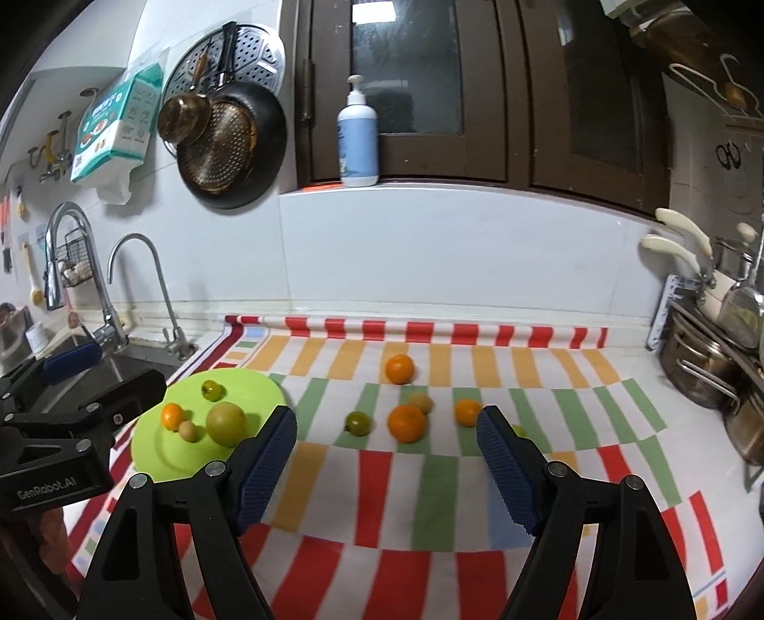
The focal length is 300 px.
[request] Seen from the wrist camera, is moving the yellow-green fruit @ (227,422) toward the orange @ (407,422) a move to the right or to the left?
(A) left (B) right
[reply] B
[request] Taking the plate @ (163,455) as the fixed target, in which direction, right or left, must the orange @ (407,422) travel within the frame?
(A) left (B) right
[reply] A
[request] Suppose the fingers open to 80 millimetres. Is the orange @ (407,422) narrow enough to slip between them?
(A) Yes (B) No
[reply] A
